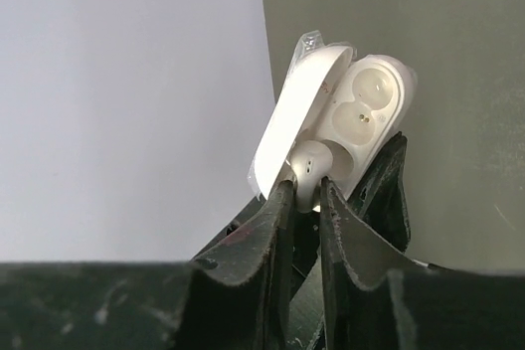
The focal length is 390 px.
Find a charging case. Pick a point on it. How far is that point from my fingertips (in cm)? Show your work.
Where the fingertips would meet: pixel (308, 188), depth: about 14.9 cm
Charging case: pixel (339, 102), depth: about 13.6 cm
Ahead = object depth - fingertip depth = 13.6 - 14.9 = -1.3 cm
Right of the fingertips: about 1.1 cm
Down from the fingertips: about -3.1 cm
Distance = sqrt(ahead^2 + right^2 + down^2) = sqrt((-1.3)^2 + 1.1^2 + (-3.1)^2) = 3.5 cm
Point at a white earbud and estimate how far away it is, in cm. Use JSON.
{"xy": [310, 157], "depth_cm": 13.9}
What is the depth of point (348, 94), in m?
0.135
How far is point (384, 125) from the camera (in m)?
0.134
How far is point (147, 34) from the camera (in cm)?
59.3
